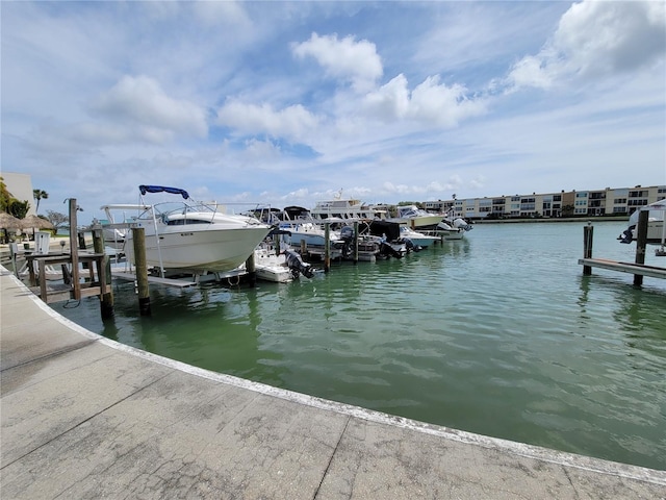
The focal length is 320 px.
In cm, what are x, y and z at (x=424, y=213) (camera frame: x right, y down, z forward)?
(1198, -486, 4219)

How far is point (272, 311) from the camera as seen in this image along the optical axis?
33.5 feet

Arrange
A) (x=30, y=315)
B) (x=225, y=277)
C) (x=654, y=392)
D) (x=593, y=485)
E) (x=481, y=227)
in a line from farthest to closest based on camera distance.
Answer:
1. (x=481, y=227)
2. (x=225, y=277)
3. (x=30, y=315)
4. (x=654, y=392)
5. (x=593, y=485)

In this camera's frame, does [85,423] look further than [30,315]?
No

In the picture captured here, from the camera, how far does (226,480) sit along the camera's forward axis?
2252mm

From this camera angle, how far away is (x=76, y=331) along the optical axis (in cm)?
546

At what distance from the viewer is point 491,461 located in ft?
7.73

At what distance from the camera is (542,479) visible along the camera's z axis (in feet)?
7.17

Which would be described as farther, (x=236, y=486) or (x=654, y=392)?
(x=654, y=392)

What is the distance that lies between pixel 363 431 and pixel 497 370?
4167 millimetres

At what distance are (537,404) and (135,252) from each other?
1018 cm

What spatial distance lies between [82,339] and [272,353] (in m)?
3.34

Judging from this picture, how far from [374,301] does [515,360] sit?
17.9ft

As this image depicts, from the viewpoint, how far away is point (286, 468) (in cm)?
235

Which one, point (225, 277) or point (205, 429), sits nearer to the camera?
point (205, 429)

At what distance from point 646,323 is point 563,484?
9040 millimetres

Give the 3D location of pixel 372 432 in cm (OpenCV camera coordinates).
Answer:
(33, 155, 272)

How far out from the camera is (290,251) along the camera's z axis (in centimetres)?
1622

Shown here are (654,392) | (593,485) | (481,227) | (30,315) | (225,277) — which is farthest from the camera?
(481,227)

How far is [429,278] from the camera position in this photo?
596 inches

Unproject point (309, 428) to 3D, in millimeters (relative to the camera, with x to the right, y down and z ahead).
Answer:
(-203, 1550, 2785)

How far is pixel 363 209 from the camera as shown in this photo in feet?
128

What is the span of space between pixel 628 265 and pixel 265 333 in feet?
45.6
